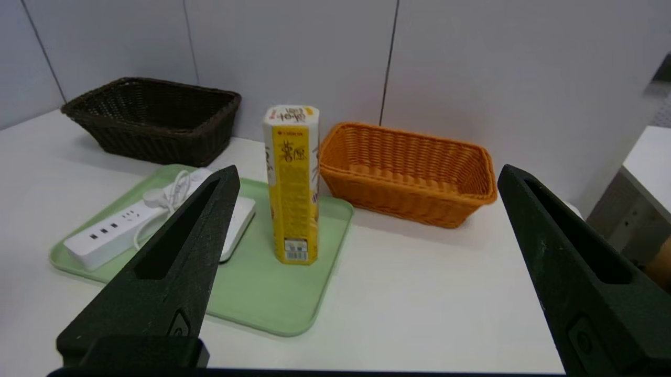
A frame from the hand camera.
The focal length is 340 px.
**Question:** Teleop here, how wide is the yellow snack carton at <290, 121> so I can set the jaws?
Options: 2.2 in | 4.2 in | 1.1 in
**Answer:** 2.2 in

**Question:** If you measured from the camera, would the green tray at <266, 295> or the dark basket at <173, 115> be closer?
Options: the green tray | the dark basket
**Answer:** the green tray

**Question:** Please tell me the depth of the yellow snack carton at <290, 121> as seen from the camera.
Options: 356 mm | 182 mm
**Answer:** 356 mm

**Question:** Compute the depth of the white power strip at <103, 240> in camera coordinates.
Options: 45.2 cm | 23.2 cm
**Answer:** 45.2 cm

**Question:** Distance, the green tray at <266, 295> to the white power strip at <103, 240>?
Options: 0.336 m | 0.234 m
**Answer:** 0.234 m

